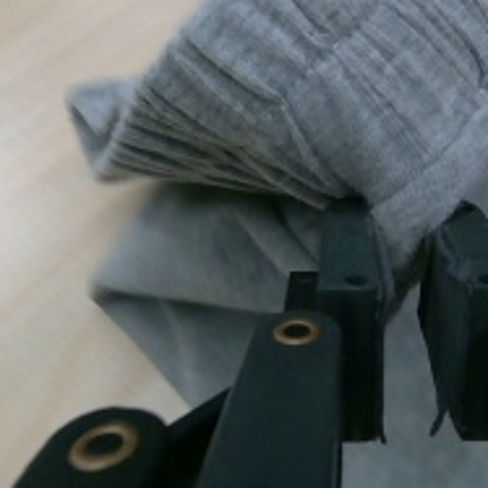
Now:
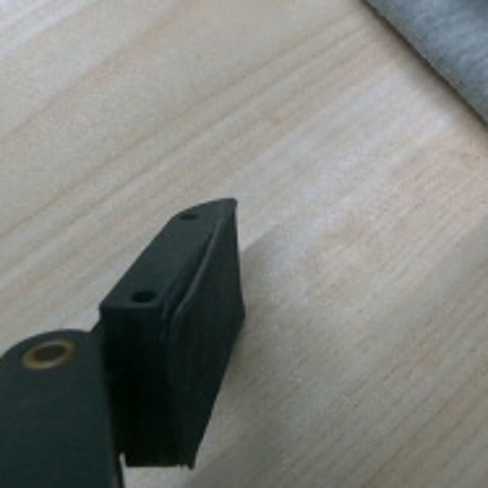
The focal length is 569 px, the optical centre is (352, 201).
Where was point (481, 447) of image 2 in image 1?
out of view
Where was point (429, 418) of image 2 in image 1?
out of view
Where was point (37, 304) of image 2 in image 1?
out of view
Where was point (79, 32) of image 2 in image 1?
out of view
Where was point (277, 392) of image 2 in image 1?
out of view
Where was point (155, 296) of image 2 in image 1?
on the gripper
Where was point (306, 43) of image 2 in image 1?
hidden
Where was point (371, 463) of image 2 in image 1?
out of view
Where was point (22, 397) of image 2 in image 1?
on the gripper
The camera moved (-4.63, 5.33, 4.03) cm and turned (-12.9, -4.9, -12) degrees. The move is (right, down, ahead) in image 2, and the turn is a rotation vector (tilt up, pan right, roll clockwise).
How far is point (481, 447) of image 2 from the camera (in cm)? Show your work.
In image 1: out of view, so can't triangulate
Depth ≈ 9.9 cm
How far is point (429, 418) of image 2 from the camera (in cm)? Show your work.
In image 1: out of view, so can't triangulate
Depth ≈ 10.1 cm
